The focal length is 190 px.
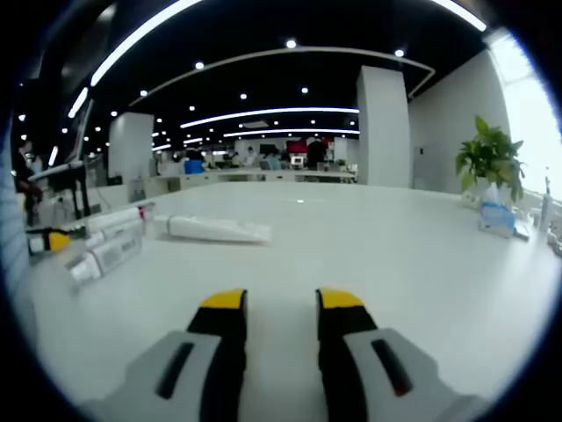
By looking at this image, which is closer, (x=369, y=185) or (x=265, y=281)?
(x=265, y=281)

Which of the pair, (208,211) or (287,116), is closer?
(208,211)

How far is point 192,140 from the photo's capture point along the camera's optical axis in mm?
5053

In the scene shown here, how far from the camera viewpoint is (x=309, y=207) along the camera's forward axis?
52.5 centimetres

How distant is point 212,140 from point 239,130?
2.888 feet

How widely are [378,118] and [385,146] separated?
0.404m

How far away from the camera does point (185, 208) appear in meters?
0.498

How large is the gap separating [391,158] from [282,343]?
2.549 meters

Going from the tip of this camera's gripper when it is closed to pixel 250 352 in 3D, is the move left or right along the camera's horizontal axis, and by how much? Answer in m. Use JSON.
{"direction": "left", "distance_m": 0.031}

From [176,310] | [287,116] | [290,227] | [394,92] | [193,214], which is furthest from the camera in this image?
[287,116]

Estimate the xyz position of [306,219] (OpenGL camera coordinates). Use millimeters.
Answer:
(56, -20, -399)

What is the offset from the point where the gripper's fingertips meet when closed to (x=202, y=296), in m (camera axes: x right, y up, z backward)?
(-0.084, -0.024, -0.017)

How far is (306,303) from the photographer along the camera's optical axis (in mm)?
142

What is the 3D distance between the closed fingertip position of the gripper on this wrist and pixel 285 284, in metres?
0.047

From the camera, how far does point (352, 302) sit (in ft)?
0.292

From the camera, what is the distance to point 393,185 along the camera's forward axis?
2.101 metres

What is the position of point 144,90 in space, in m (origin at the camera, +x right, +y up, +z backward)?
(-2.879, 2.509, -2.438)

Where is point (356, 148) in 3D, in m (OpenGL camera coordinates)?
(2.253, 1.872, -5.015)

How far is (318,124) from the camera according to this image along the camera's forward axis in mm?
4976

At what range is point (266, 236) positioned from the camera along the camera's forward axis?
27.9 centimetres

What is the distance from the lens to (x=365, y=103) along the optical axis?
206.2 centimetres

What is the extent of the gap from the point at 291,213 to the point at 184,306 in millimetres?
352

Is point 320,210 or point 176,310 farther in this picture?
point 320,210

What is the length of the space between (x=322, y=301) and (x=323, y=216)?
335 millimetres

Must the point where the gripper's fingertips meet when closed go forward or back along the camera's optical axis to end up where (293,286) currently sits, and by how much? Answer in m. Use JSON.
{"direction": "forward", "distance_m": 0.041}

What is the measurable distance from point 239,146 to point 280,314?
5450mm

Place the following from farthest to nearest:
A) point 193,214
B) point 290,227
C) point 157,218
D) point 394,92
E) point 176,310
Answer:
point 394,92 > point 193,214 > point 290,227 > point 157,218 > point 176,310
